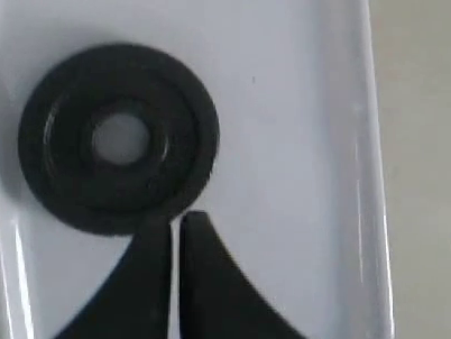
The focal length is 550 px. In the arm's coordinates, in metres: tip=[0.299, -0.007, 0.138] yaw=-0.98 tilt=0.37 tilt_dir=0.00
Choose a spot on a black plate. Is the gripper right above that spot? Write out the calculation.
Black plate: pixel (117, 138)
Spot straight below the gripper: (114, 153)
Error right in the image ≈ 0.001 m
Error up in the image ≈ 0.007 m
Image right, in the arm's axes = (cos(yaw), sin(yaw)) = (cos(-0.98), sin(-0.98)) = (0.557, -0.830)
Image up, in the arm's axes = (-sin(yaw), cos(yaw)) = (0.830, 0.557)
Move = error right × image right + error up × image up = 0.001 × (0.557, -0.830) + 0.007 × (0.830, 0.557) = (0.006, 0.003) m
Target = tip + move = (0.299, -0.007) + (0.006, 0.003) = (0.305, -0.004) m
Length of the move = √(0.006² + 0.003²) = 0.007 m
Lined up (within 0.02 m)? 0.007 < 0.02, so yes
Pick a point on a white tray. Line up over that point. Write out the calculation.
White tray: pixel (298, 81)
Spot straight below the gripper: (114, 153)
Error right in the image ≈ 0.093 m
Error up in the image ≈ 0.035 m
Image right, in the arm's axes = (cos(yaw), sin(yaw)) = (cos(-0.98), sin(-0.98)) = (0.557, -0.830)
Image up, in the arm's axes = (-sin(yaw), cos(yaw)) = (0.830, 0.557)
Move = error right × image right + error up × image up = 0.093 × (0.557, -0.830) + 0.035 × (0.830, 0.557) = (0.081, -0.058) m
Target = tip + move = (0.299, -0.007) + (0.081, -0.058) = (0.380, -0.065) m
Length of the move = √(0.081² + (-0.058)²) = 0.100 m
Already lined up (within 0.02 m)? 0.100 ≥ 0.02, so no
